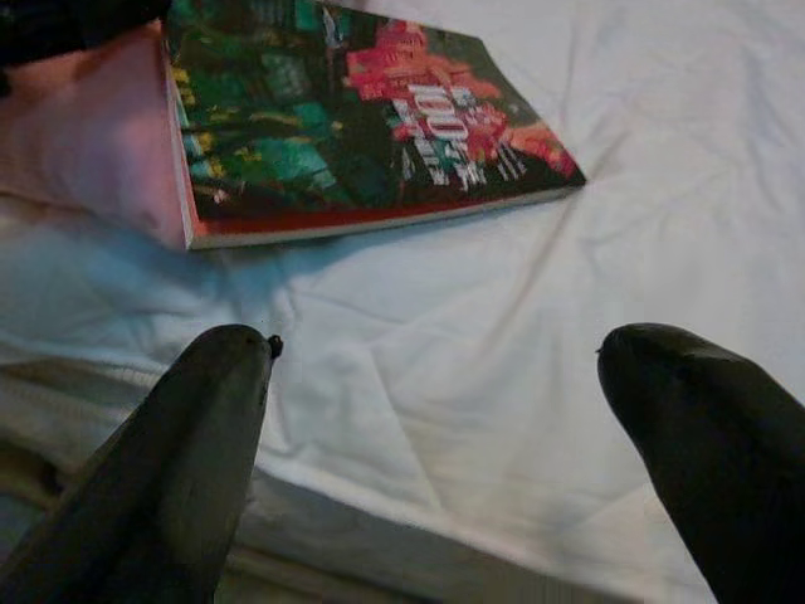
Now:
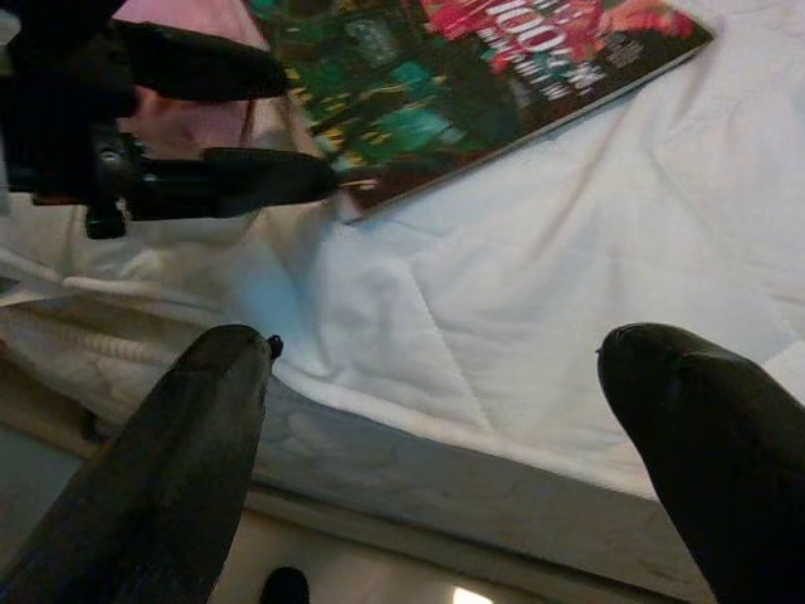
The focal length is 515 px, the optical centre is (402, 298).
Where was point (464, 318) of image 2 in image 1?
[420, 406]
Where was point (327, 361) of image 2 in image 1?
[289, 437]
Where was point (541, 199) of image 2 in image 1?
[493, 297]
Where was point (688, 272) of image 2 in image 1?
hidden
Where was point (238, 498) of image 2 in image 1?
on the gripper
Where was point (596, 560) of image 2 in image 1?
out of view
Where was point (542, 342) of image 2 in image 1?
[489, 432]
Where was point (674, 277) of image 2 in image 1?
hidden
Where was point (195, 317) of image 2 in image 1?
hidden
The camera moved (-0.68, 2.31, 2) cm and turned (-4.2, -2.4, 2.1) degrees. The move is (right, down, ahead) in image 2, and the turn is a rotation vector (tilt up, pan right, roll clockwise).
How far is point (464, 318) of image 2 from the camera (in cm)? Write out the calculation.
Match in image 1: (420, 406)
Lens distortion: small
With the camera's turn undone = (420, 406) rotated by (4.2, 2.4, -2.1) degrees = (445, 366)
Shift in y = 366 - 318 = 48 px
Pixels from centre = 366 - 298 = 68 px
Depth = (focal length · move down - pixels from centre · move ahead) / shift = (515 · 2.31 - 68 · 2) / 48 = (1189.65 - 136) / 48 = 1053.65 / 48 = 22.0 cm
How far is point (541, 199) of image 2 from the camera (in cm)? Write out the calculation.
Match in image 1: (493, 297)
Lens distortion: small
With the camera's turn undone = (493, 297) rotated by (4.2, 2.4, -2.1) degrees = (515, 255)
Shift in y = 255 - 199 = 56 px
Pixels from centre = 255 - 298 = -43 px
Depth = (focal length · move down - pixels from centre · move ahead) / shift = (515 · 2.31 - (-43) · 2) / 56 = (1189.65 - (-86)) / 56 = 1275.65 / 56 = 22.8 cm
